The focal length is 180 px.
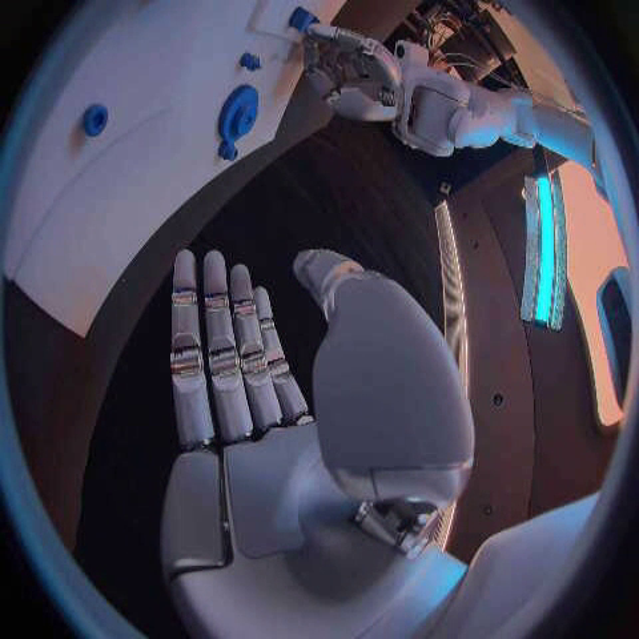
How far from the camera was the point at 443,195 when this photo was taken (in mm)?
2160

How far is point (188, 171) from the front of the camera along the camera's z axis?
140 mm

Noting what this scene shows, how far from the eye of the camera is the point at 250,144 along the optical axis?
0.737 feet

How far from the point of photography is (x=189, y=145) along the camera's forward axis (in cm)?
11.8

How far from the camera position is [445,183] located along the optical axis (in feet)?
6.649

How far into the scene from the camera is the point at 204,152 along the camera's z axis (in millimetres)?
145

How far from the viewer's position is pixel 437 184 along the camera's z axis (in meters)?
2.098
